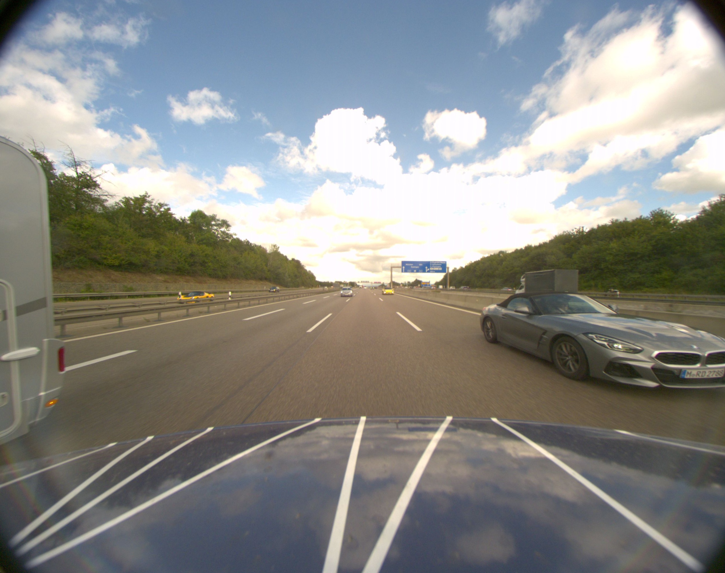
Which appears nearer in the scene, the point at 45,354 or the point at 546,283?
the point at 45,354

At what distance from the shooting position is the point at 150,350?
7.07 metres

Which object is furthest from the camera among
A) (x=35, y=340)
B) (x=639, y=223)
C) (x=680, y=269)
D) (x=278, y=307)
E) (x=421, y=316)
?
(x=639, y=223)

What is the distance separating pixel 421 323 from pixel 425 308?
291 inches

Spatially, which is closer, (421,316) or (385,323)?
(385,323)

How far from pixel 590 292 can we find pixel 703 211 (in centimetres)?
5355

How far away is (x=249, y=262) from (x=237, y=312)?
55.5 m

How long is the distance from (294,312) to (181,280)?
1316 inches

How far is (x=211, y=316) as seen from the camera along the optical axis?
15.4 m

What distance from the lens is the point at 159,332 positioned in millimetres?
10139

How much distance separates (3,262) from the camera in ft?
6.44

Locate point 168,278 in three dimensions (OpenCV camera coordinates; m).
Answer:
(-29.03, -1.61, 37.84)

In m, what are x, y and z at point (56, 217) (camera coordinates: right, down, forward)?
(-2.76, -0.64, 2.29)

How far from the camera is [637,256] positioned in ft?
162

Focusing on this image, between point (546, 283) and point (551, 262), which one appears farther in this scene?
point (551, 262)

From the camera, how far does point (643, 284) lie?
1771 inches

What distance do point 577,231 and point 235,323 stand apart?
96934mm

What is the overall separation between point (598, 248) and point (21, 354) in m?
78.7

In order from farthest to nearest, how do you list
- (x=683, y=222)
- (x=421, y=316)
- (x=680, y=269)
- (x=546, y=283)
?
(x=683, y=222) > (x=680, y=269) > (x=546, y=283) > (x=421, y=316)

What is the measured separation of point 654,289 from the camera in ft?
143

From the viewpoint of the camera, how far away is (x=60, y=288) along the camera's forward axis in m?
2.33

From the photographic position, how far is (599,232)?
67072 millimetres

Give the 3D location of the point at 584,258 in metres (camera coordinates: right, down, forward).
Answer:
(52.12, -7.23, 60.08)
